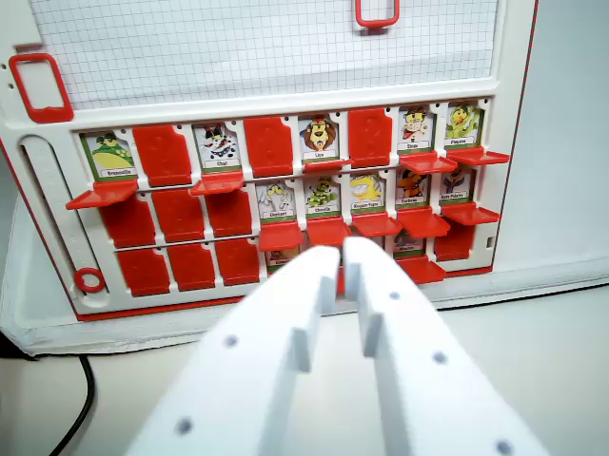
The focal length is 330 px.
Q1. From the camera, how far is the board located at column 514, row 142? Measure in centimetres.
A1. 22.0 centimetres

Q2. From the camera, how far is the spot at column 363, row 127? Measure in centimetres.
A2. 20.3 centimetres

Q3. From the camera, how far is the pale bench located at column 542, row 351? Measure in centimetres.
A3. 25.4 centimetres

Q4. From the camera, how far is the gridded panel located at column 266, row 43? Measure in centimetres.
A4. 18.1 centimetres

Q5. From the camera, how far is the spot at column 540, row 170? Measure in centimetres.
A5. 25.4 centimetres

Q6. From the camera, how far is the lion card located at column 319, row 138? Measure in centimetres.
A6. 21.1 centimetres

